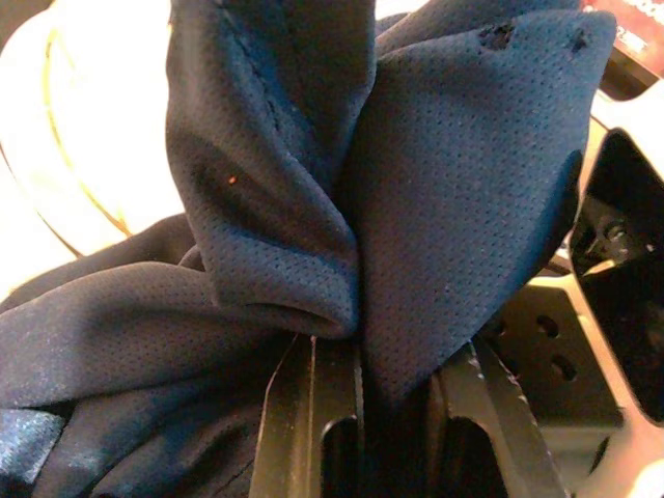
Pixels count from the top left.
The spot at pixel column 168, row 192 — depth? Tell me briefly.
About 0.371 m.

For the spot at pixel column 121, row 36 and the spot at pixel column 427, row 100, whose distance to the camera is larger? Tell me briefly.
The spot at pixel column 121, row 36 sits farther back.

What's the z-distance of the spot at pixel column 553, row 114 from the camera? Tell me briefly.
The camera is 0.075 m from the spot at pixel column 553, row 114.

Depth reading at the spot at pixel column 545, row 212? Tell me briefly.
Roughly 0.078 m.

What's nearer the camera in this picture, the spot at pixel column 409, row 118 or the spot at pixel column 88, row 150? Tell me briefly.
Looks like the spot at pixel column 409, row 118.

